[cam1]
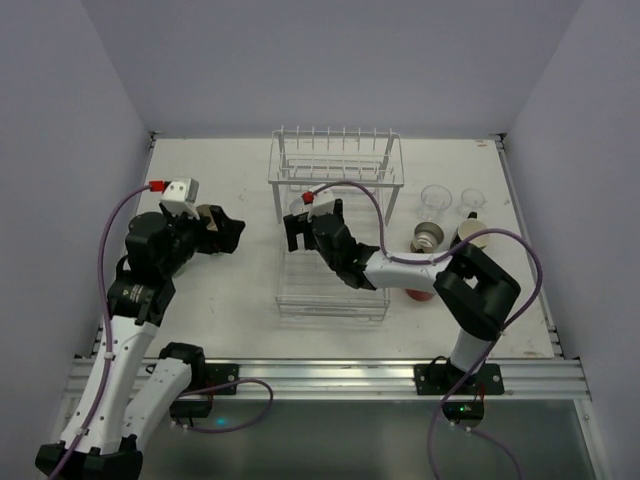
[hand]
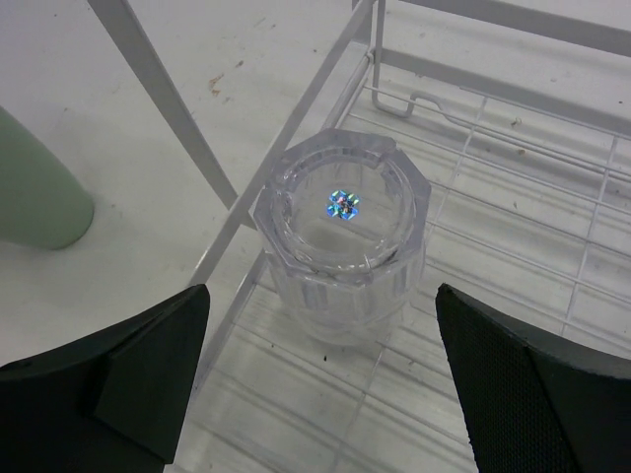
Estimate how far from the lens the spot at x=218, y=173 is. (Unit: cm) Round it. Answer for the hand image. I'd estimate 16 centimetres.
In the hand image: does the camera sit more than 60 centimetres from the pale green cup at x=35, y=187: no
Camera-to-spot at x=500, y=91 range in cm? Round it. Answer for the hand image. 26 centimetres.
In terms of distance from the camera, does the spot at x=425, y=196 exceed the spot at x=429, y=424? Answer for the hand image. no
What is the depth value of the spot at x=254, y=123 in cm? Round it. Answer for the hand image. Close to 33 centimetres.
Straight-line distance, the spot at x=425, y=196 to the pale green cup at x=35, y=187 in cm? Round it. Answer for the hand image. 24 centimetres or so.
